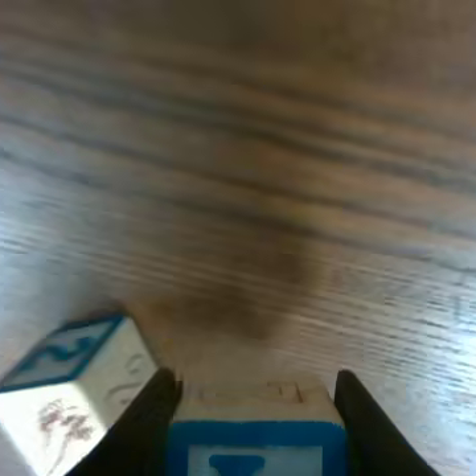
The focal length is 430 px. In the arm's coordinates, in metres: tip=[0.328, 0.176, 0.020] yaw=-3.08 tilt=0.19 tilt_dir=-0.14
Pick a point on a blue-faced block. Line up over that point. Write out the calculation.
Blue-faced block: at (255, 436)
Spot straight below the gripper: (271, 328)
Error right in the picture ≈ 0.005 m, ignoring height (the point only appears left of the landing spot because of the viewpoint)
Error up in the picture ≈ 0.013 m, ignoring height (the point only appears below the landing spot because of the viewpoint)
Picture right, in the arm's axes = (cos(yaw), sin(yaw)) = (cos(-3.08), sin(-3.08)) = (-0.998, -0.062)
Picture up, in the arm's axes = (-sin(yaw), cos(yaw)) = (0.062, -0.998)
Move = error right · picture right + error up · picture up = 0.005 · (-0.998, -0.062) + 0.013 · (0.062, -0.998) = (-0.004, -0.013) m
Target = tip + move = (0.328, 0.176) + (-0.004, -0.013) = (0.324, 0.163) m
Length of the move = √((-0.004)² + (-0.013)²) = 0.014 m
Lined up to begin with (within 0.02 m)? 0.014 < 0.02, so yes
